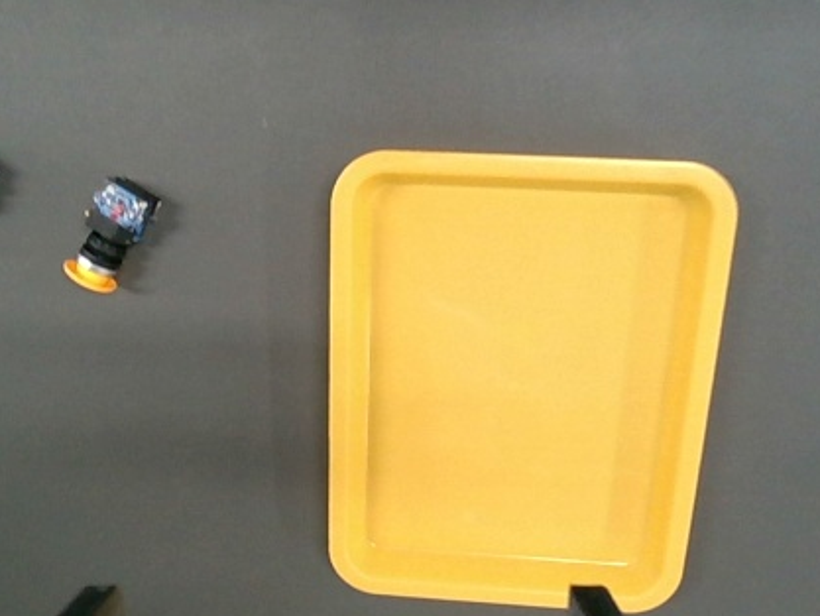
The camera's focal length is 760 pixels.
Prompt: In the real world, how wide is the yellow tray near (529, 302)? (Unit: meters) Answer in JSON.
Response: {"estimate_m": 0.265}

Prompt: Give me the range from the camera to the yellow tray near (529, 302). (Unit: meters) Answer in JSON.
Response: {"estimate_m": 0.543}

